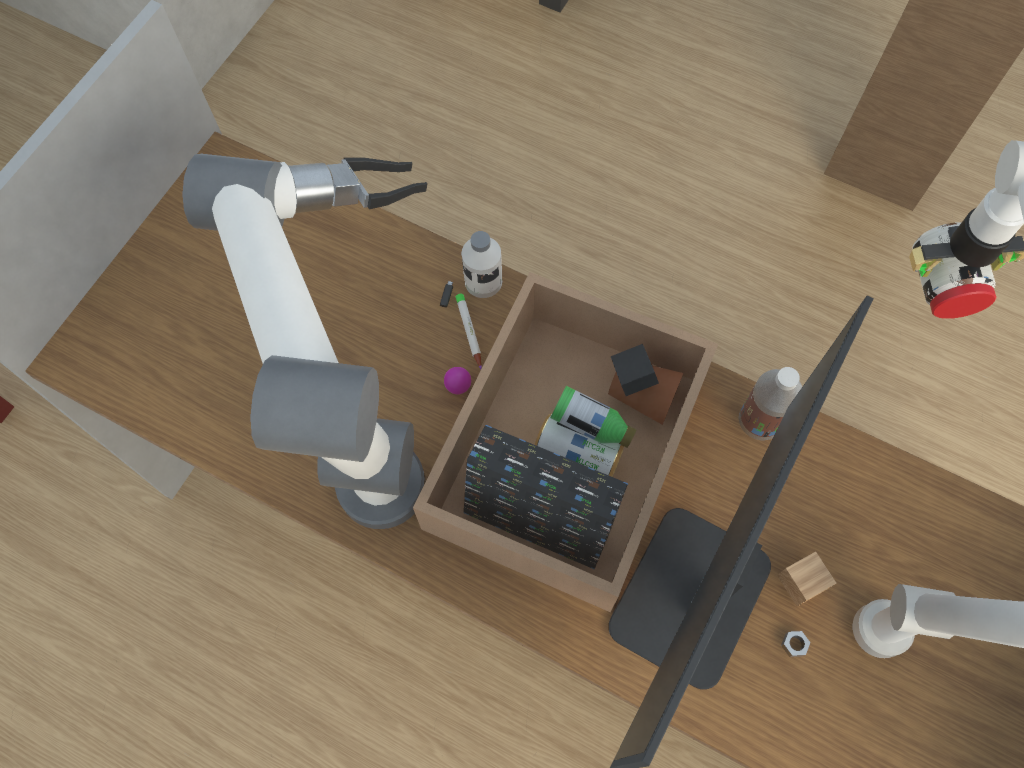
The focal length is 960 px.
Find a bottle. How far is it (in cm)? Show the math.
Pixel: (592, 418)
Endpoints: (558, 401), (631, 438)
Size in pixels = sqrt((631 - 558)^2 + (438 - 401)^2) = 82 px
Physical size: about 11.8 cm
Distance = focal length * physical size / size in pixels = 960 * 11.8 / 82 = 138.1 cm
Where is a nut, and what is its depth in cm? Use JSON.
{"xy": [803, 642], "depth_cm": 133.7}
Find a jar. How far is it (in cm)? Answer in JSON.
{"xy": [955, 280], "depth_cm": 122.6}
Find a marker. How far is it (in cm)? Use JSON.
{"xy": [469, 328], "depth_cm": 152.9}
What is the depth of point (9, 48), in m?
2.687
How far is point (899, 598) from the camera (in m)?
1.206
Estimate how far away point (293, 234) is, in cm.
161.5
